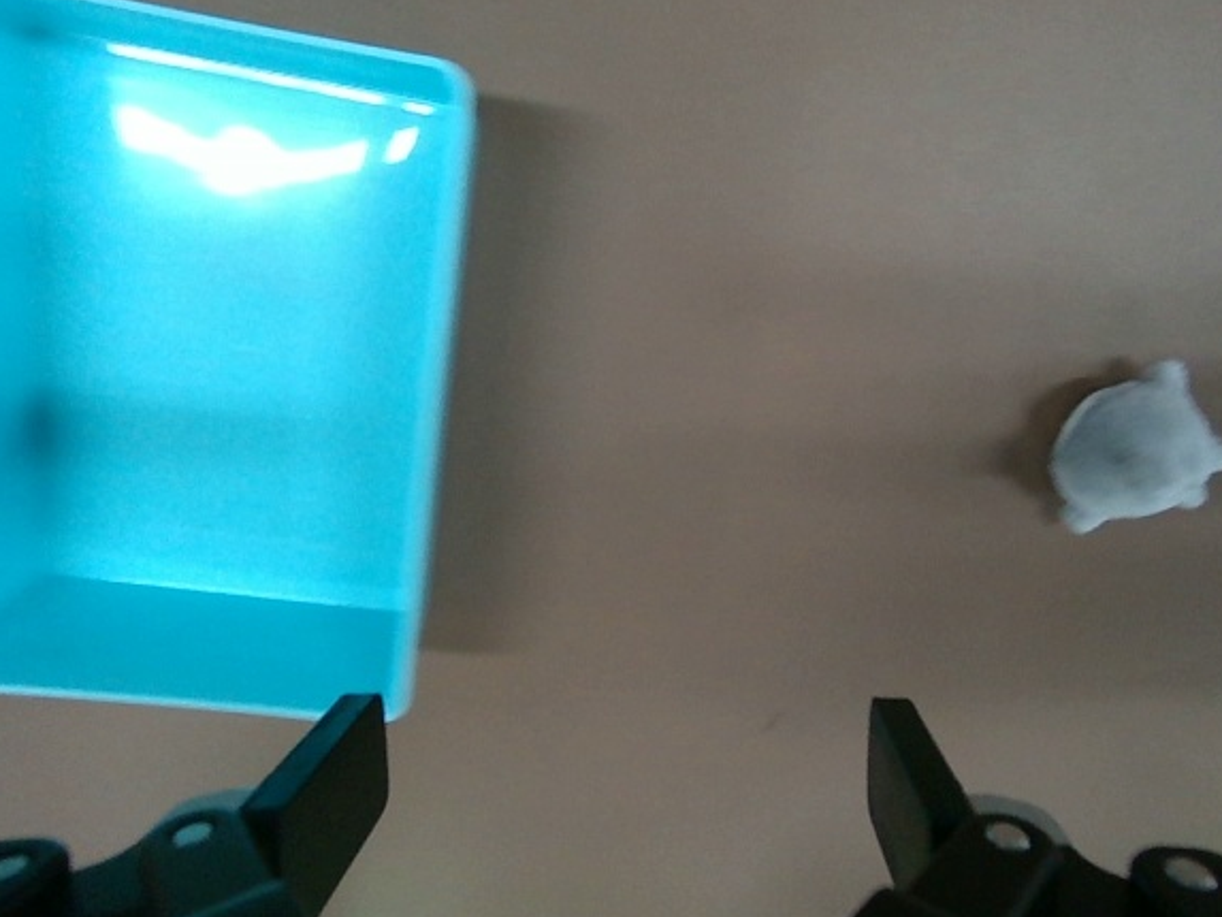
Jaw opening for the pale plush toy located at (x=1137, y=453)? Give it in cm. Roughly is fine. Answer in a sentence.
From the image, the width of the pale plush toy located at (x=1137, y=453) is estimated at 9 cm.

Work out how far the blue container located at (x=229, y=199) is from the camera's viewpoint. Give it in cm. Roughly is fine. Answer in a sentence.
From the viewpoint of this photo, the blue container located at (x=229, y=199) is 44 cm away.

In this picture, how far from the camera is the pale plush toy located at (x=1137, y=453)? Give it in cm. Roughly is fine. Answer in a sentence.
The pale plush toy located at (x=1137, y=453) appears at a camera distance of 48 cm.

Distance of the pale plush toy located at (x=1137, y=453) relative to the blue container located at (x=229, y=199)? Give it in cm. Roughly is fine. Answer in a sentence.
The vector from the blue container located at (x=229, y=199) to the pale plush toy located at (x=1137, y=453) has a length of 53 cm.

